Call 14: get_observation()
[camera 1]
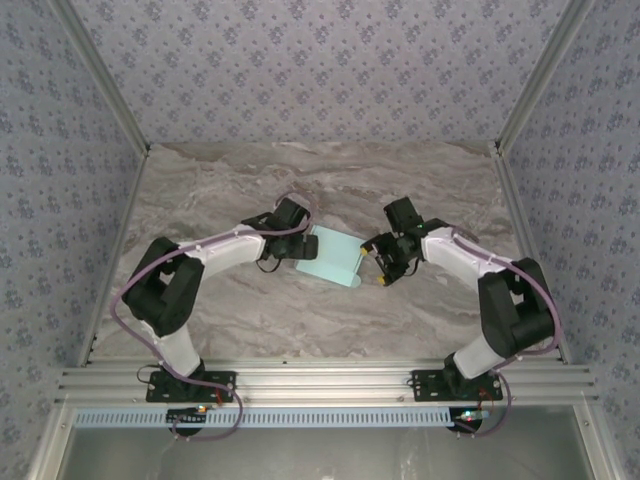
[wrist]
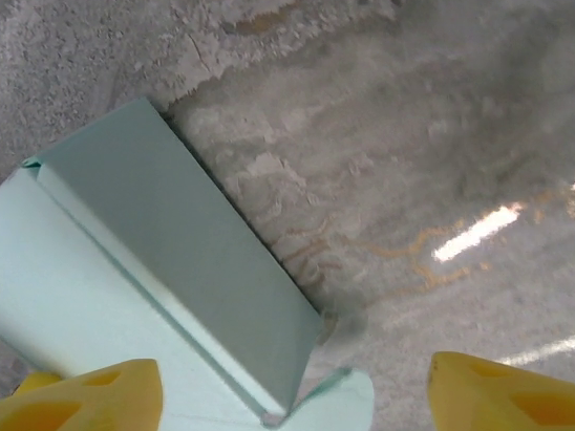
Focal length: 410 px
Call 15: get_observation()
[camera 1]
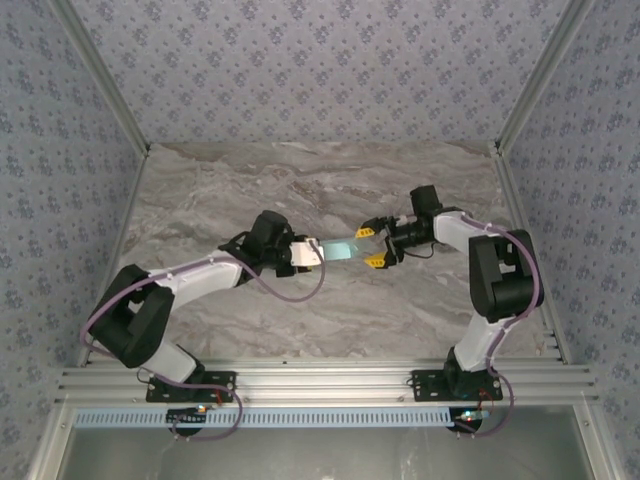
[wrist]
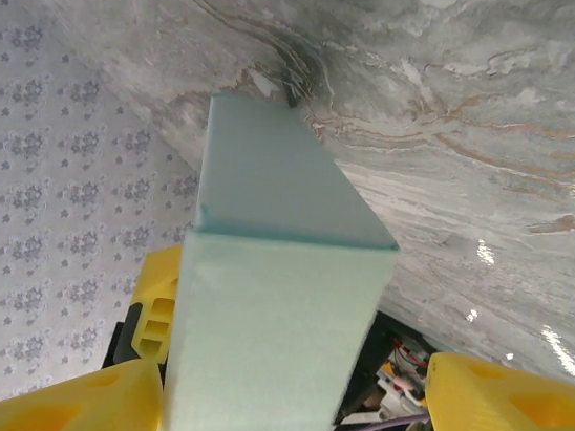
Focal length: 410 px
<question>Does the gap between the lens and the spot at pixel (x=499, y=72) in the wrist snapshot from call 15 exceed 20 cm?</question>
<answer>nope</answer>
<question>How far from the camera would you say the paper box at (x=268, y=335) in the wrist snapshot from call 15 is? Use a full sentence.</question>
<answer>The estimated depth of the paper box at (x=268, y=335) in the wrist snapshot from call 15 from the camera is 8.3 cm.</answer>
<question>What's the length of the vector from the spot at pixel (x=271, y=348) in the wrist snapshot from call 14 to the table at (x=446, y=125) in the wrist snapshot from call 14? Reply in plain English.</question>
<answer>Straight-line distance, the spot at pixel (x=271, y=348) in the wrist snapshot from call 14 to the table at (x=446, y=125) in the wrist snapshot from call 14: 8.4 cm.</answer>
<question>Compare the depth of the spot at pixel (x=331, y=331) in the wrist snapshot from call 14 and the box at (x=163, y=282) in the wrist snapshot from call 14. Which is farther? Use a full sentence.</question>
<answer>Between the spot at pixel (x=331, y=331) in the wrist snapshot from call 14 and the box at (x=163, y=282) in the wrist snapshot from call 14, the one lying at greater depth is the spot at pixel (x=331, y=331) in the wrist snapshot from call 14.</answer>
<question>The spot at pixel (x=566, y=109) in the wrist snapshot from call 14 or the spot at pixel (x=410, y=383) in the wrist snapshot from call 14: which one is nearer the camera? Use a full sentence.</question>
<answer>Comparing the spot at pixel (x=566, y=109) in the wrist snapshot from call 14 and the spot at pixel (x=410, y=383) in the wrist snapshot from call 14, the smaller distance from the camera belongs to the spot at pixel (x=566, y=109) in the wrist snapshot from call 14.</answer>
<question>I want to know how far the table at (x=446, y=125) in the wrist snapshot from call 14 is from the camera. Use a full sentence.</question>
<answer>The distance from the camera to the table at (x=446, y=125) in the wrist snapshot from call 14 is 9.6 cm.</answer>
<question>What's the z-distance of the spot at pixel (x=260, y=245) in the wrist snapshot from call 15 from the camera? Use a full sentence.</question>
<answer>The distance between the lens and the spot at pixel (x=260, y=245) in the wrist snapshot from call 15 is 7.1 cm.</answer>
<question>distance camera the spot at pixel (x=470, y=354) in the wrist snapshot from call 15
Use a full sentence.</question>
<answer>Along the camera's viewing axis, the spot at pixel (x=470, y=354) in the wrist snapshot from call 15 is 37.2 cm out.</answer>
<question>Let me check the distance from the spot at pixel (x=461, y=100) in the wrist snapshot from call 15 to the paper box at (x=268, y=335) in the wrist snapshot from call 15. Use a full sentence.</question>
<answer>The estimated distance from the paper box at (x=268, y=335) in the wrist snapshot from call 15 to the spot at pixel (x=461, y=100) in the wrist snapshot from call 15 is 9.0 cm.</answer>
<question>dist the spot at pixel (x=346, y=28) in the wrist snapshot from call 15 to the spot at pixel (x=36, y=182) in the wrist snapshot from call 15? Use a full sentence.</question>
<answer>Going straight from the spot at pixel (x=346, y=28) in the wrist snapshot from call 15 to the spot at pixel (x=36, y=182) in the wrist snapshot from call 15 covers 69.6 cm.</answer>
